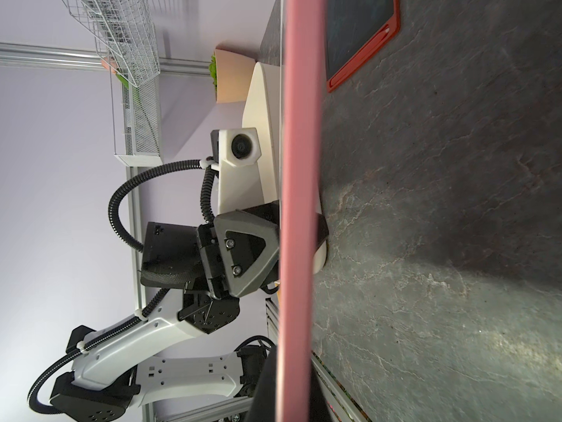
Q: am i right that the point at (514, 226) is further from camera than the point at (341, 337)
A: no
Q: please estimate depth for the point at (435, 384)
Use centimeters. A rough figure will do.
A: By my estimate, the point at (435, 384) is 23 cm from the camera.
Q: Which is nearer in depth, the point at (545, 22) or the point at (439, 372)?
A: Of the point at (545, 22) and the point at (439, 372), the one in front from the camera's view is the point at (545, 22).
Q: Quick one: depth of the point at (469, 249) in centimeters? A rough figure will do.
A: The point at (469, 249) has a depth from the camera of 19 cm.
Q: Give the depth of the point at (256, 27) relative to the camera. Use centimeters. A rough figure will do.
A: The range from the camera to the point at (256, 27) is 66 cm.
